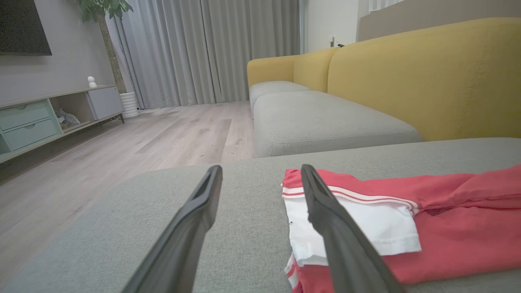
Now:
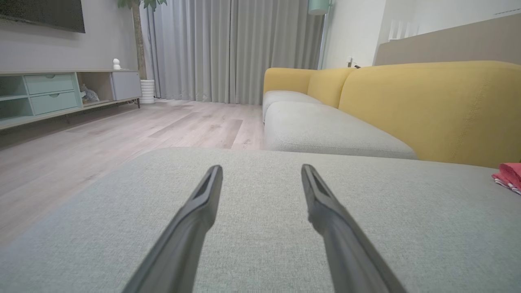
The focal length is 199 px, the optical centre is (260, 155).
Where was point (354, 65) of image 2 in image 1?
[337, 44]
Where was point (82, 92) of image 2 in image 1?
[60, 118]
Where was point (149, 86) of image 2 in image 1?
[130, 99]
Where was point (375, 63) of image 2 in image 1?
[358, 39]
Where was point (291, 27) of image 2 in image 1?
[266, 14]
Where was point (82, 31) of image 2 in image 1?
[48, 53]
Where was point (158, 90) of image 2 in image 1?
[140, 101]
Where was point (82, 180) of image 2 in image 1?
[70, 213]
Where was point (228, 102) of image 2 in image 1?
[214, 102]
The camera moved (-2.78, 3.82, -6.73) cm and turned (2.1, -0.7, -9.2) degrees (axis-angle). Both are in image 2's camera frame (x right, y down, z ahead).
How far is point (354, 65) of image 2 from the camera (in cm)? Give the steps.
In image 1: (337, 44)
Lens distortion: small
Without the rotation = (337, 44) rotated by (-2.1, 0.7, 9.2) degrees = (354, 66)
Disparity in y = 66 - 65 = 1 px, too small to triangulate
Depth ≈ 211.3 cm
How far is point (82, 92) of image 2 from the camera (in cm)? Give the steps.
In image 1: (60, 118)
Lens distortion: too large to triangulate
Depth ≈ 198.5 cm
